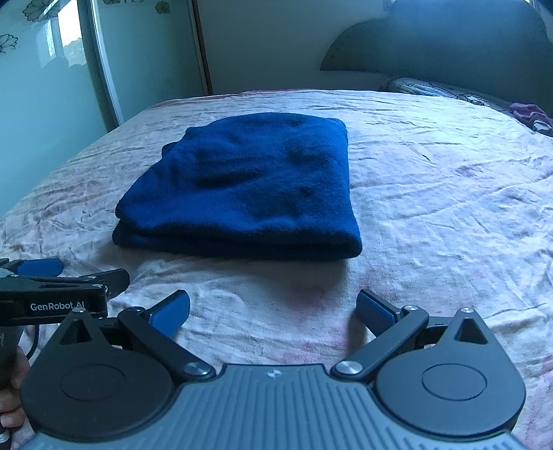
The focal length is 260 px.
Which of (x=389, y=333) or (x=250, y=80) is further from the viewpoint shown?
(x=250, y=80)

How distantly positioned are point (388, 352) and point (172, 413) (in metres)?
0.06

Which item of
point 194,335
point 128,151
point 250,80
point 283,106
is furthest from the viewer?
point 250,80

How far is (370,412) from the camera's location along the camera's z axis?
42 mm

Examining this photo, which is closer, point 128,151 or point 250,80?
point 128,151

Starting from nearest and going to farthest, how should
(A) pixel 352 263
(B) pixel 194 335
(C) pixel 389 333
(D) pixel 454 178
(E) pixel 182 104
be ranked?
(C) pixel 389 333 < (B) pixel 194 335 < (A) pixel 352 263 < (D) pixel 454 178 < (E) pixel 182 104

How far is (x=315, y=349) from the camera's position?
0.13 meters

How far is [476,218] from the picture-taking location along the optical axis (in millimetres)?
190

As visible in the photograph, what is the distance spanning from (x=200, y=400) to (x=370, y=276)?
0.14 metres

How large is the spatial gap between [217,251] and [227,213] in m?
0.03

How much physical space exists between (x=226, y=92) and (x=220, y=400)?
1726 millimetres

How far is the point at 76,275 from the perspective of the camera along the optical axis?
20.8 cm

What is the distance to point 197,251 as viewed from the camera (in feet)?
0.63

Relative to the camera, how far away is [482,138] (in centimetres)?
34.3

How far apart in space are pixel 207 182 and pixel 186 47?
1.46 meters

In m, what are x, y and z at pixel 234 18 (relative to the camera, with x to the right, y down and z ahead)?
(-0.245, -1.239, 1.113)

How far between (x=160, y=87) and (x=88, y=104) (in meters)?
0.44

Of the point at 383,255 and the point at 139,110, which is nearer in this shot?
the point at 383,255

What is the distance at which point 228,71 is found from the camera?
1.37 meters

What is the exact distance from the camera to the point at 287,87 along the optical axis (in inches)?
53.05

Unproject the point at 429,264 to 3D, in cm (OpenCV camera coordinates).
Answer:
(10.9, 2.3, 16.0)

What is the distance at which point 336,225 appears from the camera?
0.16 metres

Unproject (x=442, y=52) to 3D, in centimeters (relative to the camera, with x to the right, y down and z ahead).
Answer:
(87.7, -94.6, 90.8)
